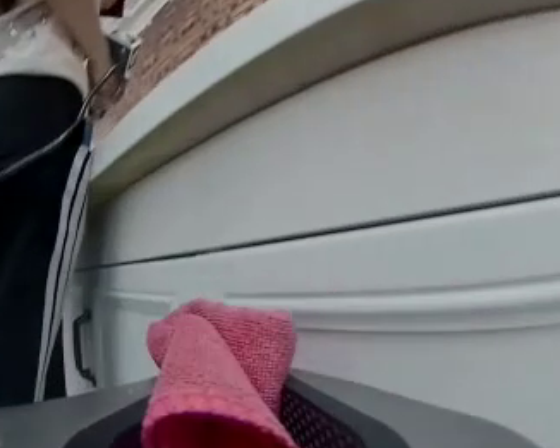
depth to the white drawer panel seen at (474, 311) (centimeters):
10
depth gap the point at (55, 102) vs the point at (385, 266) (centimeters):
12
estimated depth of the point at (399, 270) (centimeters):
12
